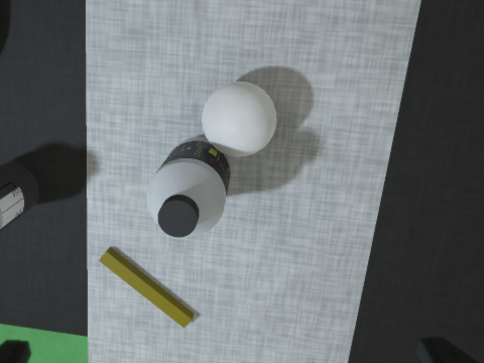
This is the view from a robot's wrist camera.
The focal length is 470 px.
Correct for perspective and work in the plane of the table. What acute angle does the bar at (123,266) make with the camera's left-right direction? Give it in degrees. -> about 41 degrees
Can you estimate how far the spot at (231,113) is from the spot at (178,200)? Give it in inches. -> about 4 in
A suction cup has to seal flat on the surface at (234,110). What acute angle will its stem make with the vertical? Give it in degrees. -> about 24 degrees
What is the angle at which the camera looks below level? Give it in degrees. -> about 72 degrees
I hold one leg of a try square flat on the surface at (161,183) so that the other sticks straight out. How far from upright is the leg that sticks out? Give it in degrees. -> about 53 degrees
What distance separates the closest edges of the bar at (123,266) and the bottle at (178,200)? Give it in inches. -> about 4 in
